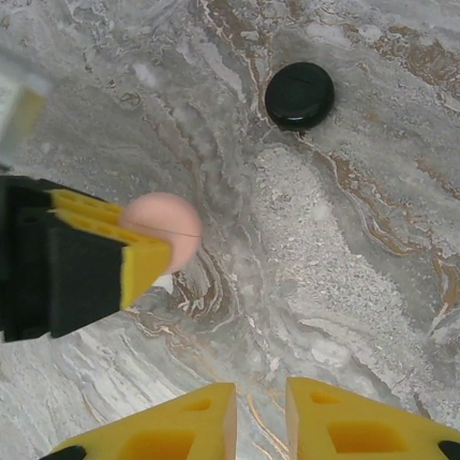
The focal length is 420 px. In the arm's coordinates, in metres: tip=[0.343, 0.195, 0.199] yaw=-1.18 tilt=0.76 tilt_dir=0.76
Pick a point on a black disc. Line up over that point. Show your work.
Black disc: pixel (299, 94)
Going straight down, the gripper lands at: (353, 366)
Gap right in the image ≈ -0.020 m
Gap up in the image ≈ 0.180 m
Image right, in the arm's axes = (cos(yaw), sin(yaw)) = (cos(-1.18), sin(-1.18)) = (0.381, -0.925)
Image up, in the arm's axes = (-sin(yaw), cos(yaw)) = (0.925, 0.381)
Move = gap right × image right + gap up × image up = -0.020 × (0.381, -0.925) + 0.180 × (0.925, 0.381) = (0.159, 0.087) m
New position = tip + move = (0.343, 0.195) + (0.159, 0.087) = (0.502, 0.282) m
Distance to move = √(0.159² + 0.087²) = 0.181 m
Lined up before the move (within 0.02 m)? 0.181 ≥ 0.02, so no
